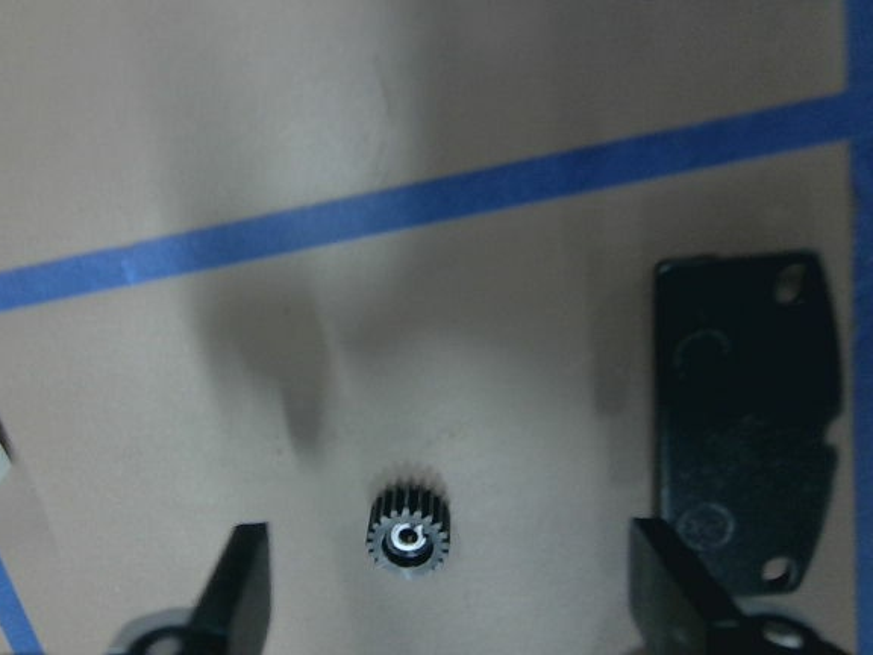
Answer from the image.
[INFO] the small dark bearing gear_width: 0.021 m.
